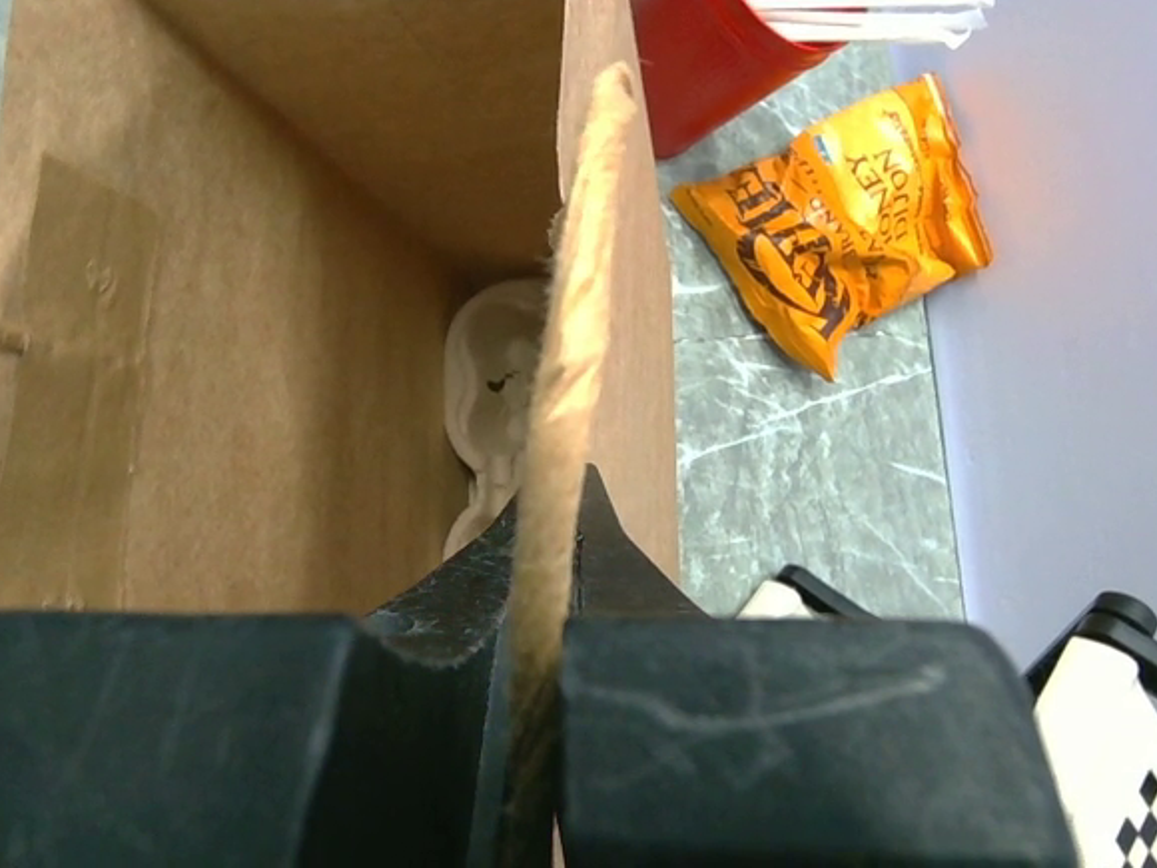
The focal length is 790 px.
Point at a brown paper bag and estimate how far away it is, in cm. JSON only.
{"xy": [288, 128], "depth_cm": 26.3}
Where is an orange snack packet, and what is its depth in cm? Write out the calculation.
Position in the image: (842, 228)
Edges: (801, 133), (885, 310)
Size in the image = √((885 − 801)² + (310 − 133)²) = 196 px
Actual size ≈ 14.5 cm
Distance from the camera = focal length × actual size ÷ size in the image = 790 × 14.5 ÷ 196 = 58.4 cm
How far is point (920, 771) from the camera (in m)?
0.030
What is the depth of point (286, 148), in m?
0.263
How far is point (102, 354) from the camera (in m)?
0.189
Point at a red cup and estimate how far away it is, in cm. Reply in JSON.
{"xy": [713, 60], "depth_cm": 42.7}
